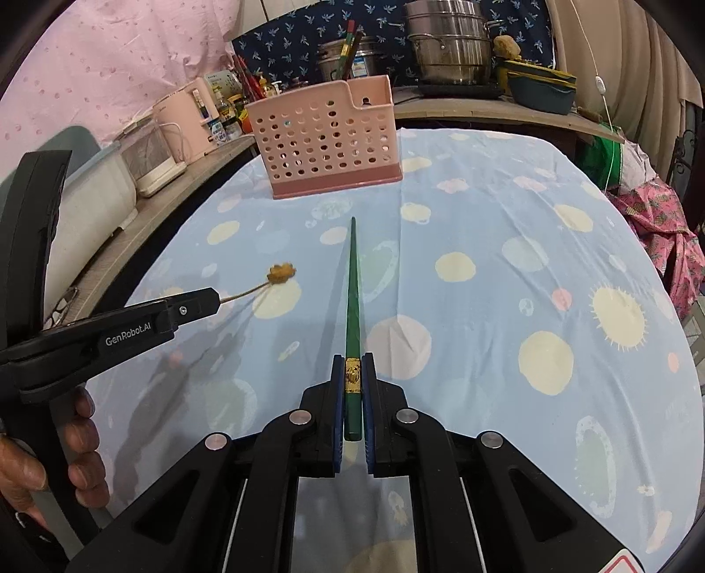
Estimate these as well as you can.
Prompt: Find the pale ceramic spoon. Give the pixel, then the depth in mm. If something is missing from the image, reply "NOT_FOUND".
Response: NOT_FOUND

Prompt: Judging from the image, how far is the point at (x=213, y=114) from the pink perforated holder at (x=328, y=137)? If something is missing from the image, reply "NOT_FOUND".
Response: about 575 millimeters

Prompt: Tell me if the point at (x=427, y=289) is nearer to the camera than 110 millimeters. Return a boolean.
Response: false

